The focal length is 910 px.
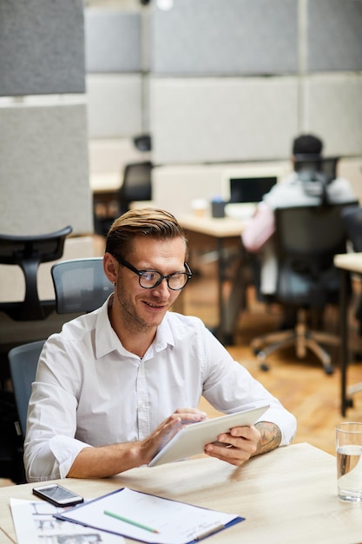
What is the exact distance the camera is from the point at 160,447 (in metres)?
1.77

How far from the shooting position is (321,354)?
16.7 ft

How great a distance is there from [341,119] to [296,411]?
2.80 metres

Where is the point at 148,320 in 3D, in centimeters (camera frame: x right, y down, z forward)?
(-7, 10, 194)

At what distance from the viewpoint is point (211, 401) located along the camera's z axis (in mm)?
2168

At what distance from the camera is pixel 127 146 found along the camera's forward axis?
910 cm

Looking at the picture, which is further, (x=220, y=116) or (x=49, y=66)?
(x=220, y=116)

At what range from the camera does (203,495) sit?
5.60 feet

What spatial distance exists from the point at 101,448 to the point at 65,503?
0.65 feet

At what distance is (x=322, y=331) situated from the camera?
19.3 ft

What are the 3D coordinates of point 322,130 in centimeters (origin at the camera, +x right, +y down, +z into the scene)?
(100, -100, 644)

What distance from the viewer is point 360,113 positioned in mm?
6520

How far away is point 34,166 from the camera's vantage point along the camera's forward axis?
377cm

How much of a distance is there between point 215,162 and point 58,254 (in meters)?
3.12

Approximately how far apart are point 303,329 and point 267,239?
23.4 inches

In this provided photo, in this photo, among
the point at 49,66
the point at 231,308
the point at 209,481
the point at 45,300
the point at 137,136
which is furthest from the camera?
the point at 137,136

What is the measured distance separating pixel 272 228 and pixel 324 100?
1704 mm

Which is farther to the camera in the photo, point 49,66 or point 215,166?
point 215,166

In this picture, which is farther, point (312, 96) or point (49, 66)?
point (312, 96)

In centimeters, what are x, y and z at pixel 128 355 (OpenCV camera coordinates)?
(-12, 18, 200)

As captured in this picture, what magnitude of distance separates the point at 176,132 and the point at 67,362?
4130 millimetres

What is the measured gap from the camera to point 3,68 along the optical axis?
11.9ft

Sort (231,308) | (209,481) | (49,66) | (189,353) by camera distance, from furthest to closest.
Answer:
(231,308), (49,66), (189,353), (209,481)
